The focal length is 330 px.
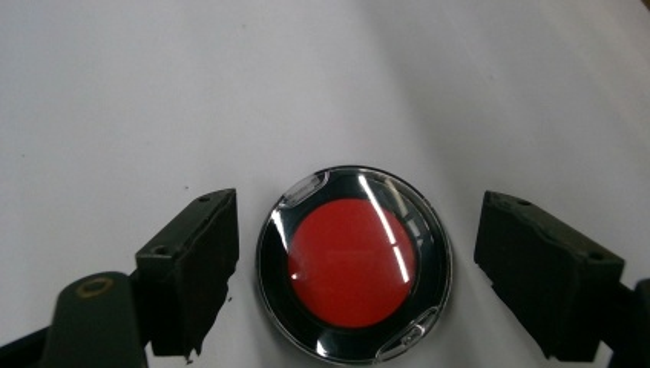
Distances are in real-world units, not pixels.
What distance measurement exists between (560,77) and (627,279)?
0.256ft

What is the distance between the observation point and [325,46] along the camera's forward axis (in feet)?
0.453

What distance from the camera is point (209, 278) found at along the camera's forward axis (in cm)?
7.4

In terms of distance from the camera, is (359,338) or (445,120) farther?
(445,120)

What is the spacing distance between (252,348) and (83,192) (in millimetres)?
83

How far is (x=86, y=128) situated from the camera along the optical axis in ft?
0.423

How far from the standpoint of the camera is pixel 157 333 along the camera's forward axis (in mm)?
63

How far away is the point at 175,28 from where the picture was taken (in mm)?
142

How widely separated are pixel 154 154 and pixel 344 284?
0.085 metres

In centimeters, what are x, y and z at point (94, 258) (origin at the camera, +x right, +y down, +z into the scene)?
(-8.0, 2.6, 11.4)

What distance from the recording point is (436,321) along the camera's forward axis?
10.1cm

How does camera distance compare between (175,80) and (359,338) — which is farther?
(175,80)

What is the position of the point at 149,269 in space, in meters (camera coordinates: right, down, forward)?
(-0.032, 0.016, 0.061)

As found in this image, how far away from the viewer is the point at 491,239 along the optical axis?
0.085 m

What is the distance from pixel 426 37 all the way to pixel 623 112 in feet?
0.264

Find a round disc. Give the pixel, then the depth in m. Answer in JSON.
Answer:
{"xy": [353, 266], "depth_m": 0.106}

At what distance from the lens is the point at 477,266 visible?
0.365ft

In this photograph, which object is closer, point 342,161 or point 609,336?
point 609,336
